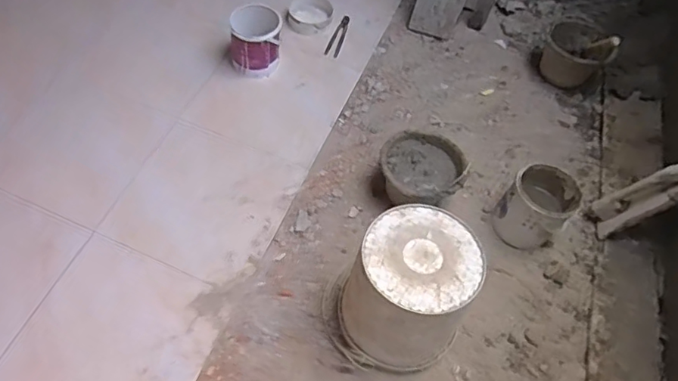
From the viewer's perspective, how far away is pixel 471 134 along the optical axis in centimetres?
175.5

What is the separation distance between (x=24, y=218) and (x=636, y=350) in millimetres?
1686

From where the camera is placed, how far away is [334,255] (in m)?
1.509

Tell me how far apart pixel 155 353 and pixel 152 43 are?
116.9 cm

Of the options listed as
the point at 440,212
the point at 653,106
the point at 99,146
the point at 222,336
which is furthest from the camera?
the point at 653,106

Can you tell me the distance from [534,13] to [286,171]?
1128mm

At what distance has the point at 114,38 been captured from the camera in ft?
6.412

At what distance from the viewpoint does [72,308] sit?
134.8 centimetres

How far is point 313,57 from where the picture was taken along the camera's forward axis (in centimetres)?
186.9

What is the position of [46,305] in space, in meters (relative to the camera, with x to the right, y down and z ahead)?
(-0.786, 0.308, 1.346)

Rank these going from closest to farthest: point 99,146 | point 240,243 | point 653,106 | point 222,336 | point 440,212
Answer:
point 440,212, point 222,336, point 240,243, point 99,146, point 653,106

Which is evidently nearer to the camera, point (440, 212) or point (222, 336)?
point (440, 212)

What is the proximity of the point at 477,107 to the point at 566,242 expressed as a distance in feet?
1.694

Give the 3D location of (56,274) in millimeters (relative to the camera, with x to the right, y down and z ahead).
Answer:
(-780, 231, 1387)

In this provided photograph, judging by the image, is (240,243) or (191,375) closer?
(191,375)

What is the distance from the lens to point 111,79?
185.3cm

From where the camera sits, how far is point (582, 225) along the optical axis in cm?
162.1

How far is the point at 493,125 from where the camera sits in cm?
177.8

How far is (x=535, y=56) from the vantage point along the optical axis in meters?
1.956

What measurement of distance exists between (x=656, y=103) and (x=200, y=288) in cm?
153.5

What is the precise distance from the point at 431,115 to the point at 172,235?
0.918 metres

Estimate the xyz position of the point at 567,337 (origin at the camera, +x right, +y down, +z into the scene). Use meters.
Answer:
(0.580, 0.379, 1.422)

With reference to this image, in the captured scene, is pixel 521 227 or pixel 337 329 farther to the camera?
pixel 521 227
